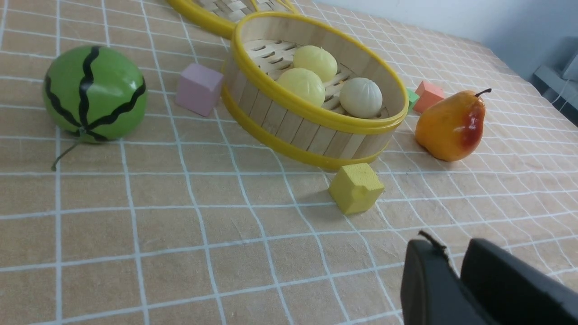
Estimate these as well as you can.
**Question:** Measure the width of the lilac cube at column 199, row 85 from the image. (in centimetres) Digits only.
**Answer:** 4.4

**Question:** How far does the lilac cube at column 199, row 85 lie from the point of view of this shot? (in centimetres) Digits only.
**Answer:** 40.2

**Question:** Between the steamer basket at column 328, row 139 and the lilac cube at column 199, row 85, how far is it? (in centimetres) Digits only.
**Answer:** 13.8

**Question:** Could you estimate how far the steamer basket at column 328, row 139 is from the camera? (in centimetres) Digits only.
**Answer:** 41.4

